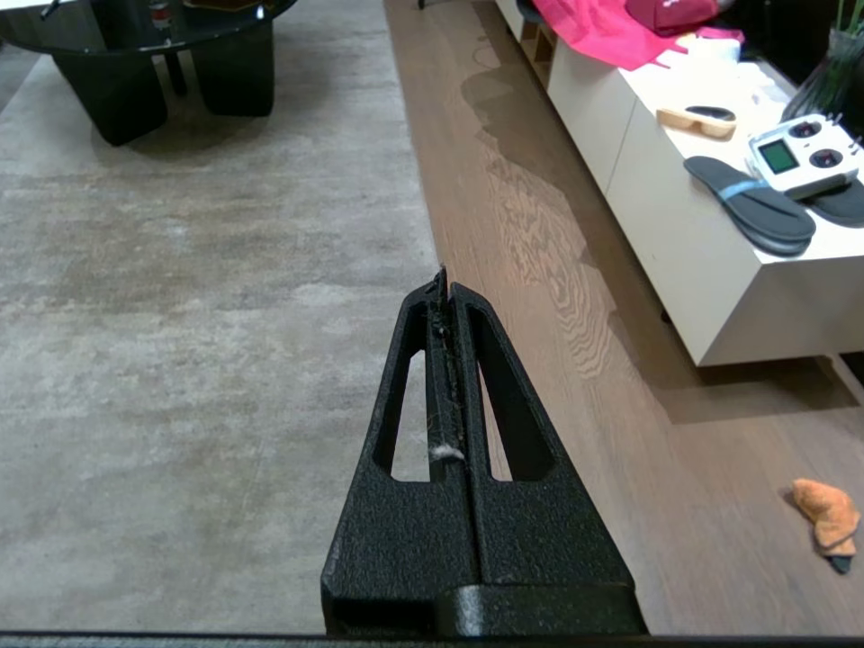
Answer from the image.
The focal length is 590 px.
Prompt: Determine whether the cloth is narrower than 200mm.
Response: Yes

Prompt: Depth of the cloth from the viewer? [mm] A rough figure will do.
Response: I'd estimate 1066mm.

